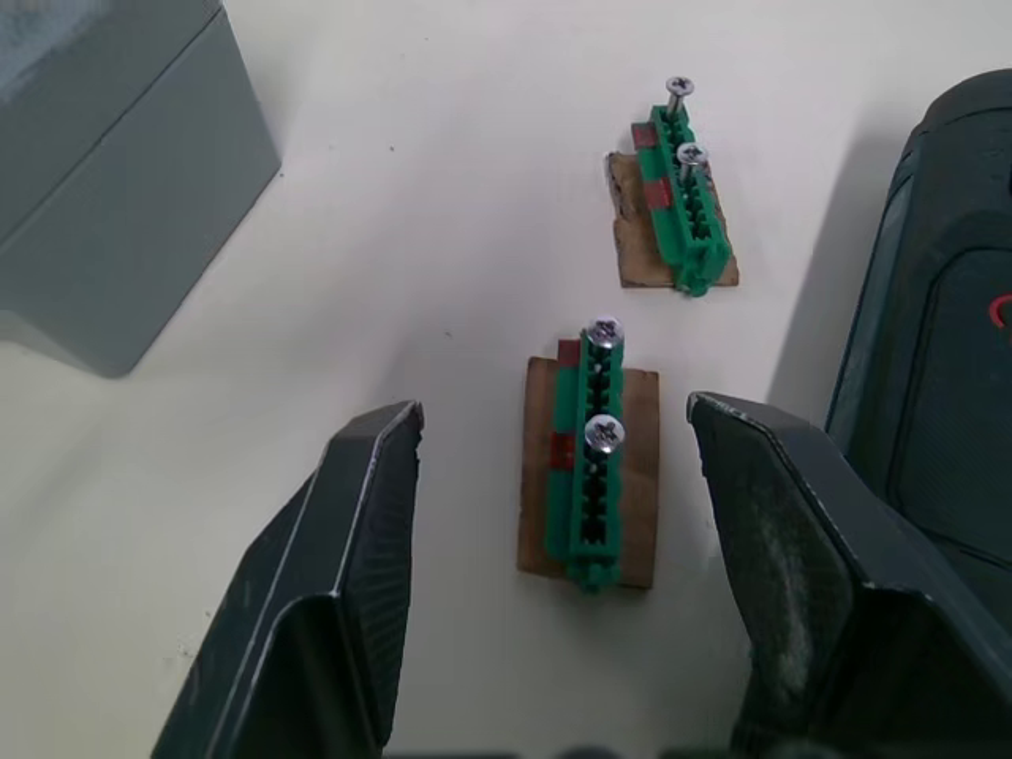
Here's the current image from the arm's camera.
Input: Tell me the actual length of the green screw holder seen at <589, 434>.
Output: 49 mm
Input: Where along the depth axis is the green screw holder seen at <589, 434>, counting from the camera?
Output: 110 mm
